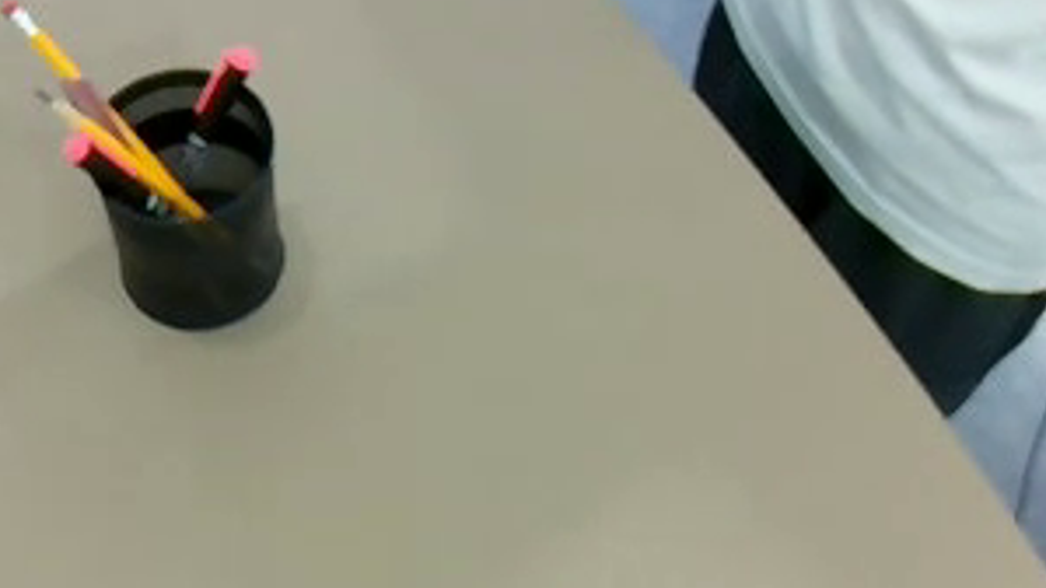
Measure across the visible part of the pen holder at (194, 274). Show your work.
True size ≈ 12.0 cm
Edge pixels: (177, 71), (200, 325)
Apparent size = √((200 − 177)² + (325 − 71)²) = 255 px
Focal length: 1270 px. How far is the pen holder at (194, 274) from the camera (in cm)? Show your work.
Depth = focal length × true size ÷ apparent size = 1270 × 12.0 ÷ 255 = 59.8 cm
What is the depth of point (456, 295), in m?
0.62
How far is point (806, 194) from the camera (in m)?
0.86
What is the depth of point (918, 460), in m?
0.58
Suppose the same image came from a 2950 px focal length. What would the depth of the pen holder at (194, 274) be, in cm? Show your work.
Depth = focal length × true size ÷ apparent size = 2950 × 12.0 ÷ 255 = 138.8 cm
